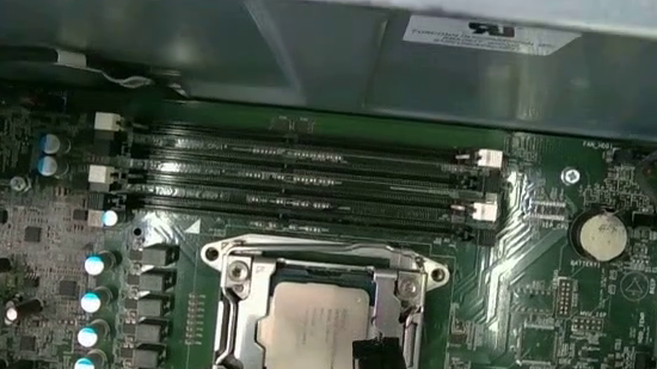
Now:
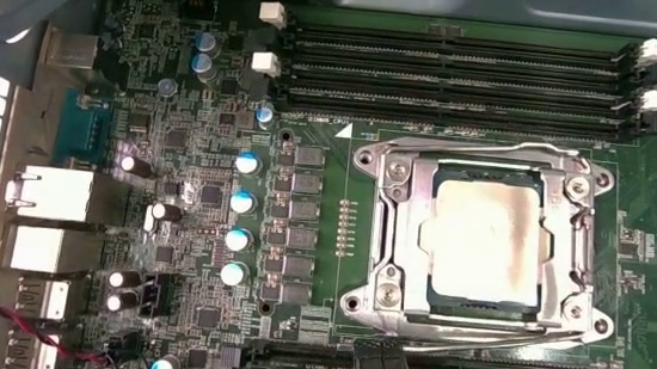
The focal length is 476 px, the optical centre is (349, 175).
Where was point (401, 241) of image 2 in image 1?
[240, 336]
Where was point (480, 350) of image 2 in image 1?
out of view
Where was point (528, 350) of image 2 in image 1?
out of view
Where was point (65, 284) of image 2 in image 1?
out of view
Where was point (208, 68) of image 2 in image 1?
[54, 171]
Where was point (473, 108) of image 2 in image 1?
[316, 205]
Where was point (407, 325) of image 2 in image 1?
out of view
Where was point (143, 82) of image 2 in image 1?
out of view
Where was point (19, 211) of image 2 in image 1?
out of view
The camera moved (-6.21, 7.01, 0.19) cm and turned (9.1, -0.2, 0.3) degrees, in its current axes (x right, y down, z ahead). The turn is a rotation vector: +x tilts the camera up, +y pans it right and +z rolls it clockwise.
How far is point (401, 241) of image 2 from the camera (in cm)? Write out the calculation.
Same point in image 1: (240, 336)
Lens distortion: small
With the camera's turn undone = (240, 336) rotated by (-9.1, 0.2, -0.3) degrees = (235, 426)
Parallax in y = 426 - 241 = 185 px
Pixels from centre = 426 - 175 = 251 px
Depth = (focal length · move down - pixels from centre · move ahead) / parallax = (476 · 7.01 - 251 · 0.19) / 185 = (3336.76 - 47.69) / 185 = 3289.07 / 185 = 17.8 cm
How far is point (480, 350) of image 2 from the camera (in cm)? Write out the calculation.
Same point in image 1: out of view, so can't triangulate
Depth ≈ 17.4 cm
